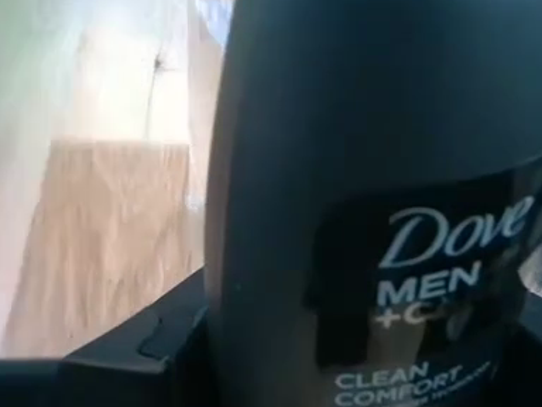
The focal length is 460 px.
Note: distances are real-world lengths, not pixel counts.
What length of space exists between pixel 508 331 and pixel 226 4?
0.226 metres

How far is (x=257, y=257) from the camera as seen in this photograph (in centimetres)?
5.3

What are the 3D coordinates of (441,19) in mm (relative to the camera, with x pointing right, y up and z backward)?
(15, 16, -39)

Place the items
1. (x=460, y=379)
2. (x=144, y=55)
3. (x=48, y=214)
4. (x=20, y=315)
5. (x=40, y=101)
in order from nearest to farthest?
(x=460, y=379), (x=20, y=315), (x=48, y=214), (x=40, y=101), (x=144, y=55)

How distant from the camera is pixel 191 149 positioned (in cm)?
17.2

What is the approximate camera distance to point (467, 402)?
6.7 centimetres

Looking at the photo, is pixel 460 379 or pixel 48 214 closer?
pixel 460 379

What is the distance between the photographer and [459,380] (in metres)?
0.063

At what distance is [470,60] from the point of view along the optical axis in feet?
0.133

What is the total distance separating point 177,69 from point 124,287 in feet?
0.348

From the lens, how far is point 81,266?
0.135 m

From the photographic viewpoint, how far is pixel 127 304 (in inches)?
5.14

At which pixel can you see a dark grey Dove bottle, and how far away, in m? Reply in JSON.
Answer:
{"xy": [412, 143], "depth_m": 0.044}

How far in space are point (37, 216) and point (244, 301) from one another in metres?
0.111

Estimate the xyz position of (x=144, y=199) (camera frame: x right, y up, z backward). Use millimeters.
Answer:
(-41, 1, -154)

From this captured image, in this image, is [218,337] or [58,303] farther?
[58,303]

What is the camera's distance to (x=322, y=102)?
44mm

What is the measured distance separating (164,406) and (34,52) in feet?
0.603
